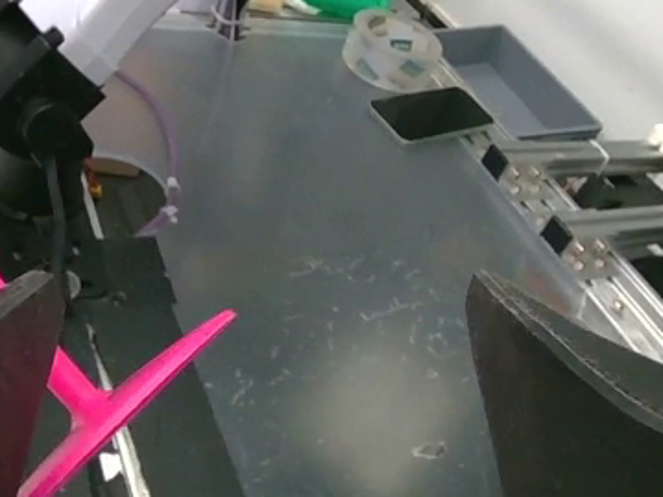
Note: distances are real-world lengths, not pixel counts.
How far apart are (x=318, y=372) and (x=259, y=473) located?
0.09 m

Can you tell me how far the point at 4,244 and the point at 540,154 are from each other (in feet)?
1.84

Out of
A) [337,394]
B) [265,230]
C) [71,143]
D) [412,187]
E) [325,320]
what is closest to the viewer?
[71,143]

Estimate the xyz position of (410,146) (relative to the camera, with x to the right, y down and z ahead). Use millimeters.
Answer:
(83, -108, 765)

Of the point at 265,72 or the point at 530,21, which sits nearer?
the point at 265,72

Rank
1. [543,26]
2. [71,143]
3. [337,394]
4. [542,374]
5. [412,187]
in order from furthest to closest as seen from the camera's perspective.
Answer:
[543,26] > [412,187] > [337,394] > [71,143] > [542,374]

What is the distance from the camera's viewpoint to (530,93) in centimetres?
277.8

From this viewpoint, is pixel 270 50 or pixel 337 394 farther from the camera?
pixel 270 50

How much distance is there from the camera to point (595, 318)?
2.181 feet

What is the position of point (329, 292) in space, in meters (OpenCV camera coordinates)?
(-0.002, 0.034, 0.570)

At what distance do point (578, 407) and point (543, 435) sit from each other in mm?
15

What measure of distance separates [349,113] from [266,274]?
274mm

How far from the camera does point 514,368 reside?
12.3cm

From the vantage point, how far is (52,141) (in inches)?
17.10

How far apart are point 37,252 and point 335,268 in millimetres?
229

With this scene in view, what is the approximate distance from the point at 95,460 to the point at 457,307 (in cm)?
31.7

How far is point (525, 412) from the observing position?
0.12m

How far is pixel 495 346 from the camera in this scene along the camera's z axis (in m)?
0.13

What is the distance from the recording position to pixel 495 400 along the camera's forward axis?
0.14 meters

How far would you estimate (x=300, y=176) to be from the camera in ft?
2.17

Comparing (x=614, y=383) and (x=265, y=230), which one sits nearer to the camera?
(x=614, y=383)

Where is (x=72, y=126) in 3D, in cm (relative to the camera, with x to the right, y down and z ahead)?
(-16.1, -7.6, 43.8)

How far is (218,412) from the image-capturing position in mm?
460
